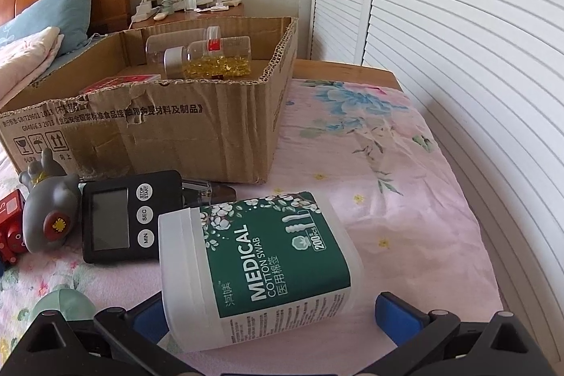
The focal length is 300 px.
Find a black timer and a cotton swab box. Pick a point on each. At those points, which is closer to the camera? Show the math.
Black timer: at (122, 219), depth ≈ 16.4 cm
Cotton swab box: at (263, 265), depth ≈ 11.8 cm
Depths: 11.8 < 16.4
Closer: cotton swab box
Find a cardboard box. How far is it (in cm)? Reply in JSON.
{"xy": [191, 129], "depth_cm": 16.8}
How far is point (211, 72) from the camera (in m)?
0.28
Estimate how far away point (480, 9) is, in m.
0.24
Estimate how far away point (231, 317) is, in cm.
10.8
